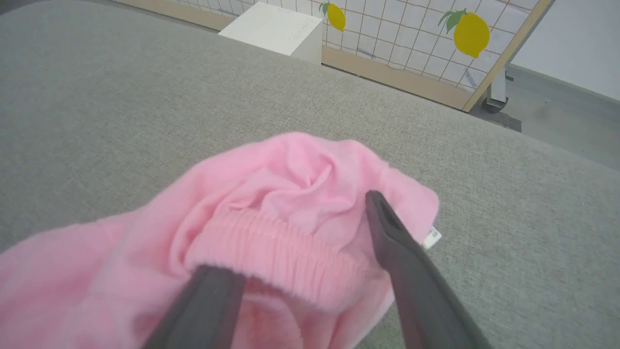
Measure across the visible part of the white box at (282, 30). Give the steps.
Actual span ≈ 22.9 cm
Opposite edges: (237, 18), (322, 42)
Span in the image = √((322 - 237)² + (42 - 18)²) = 88 px
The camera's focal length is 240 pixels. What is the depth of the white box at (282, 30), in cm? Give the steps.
Distance = focal length · actual span / span in the image = 240 · 22.9 / 88 = 62.5 cm
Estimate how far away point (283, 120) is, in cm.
17.3
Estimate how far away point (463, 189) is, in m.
0.15
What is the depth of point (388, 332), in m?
0.11
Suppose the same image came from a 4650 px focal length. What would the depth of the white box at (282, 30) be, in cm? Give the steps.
Distance = focal length · actual span / span in the image = 4650 · 22.9 / 88 = 1210.1 cm
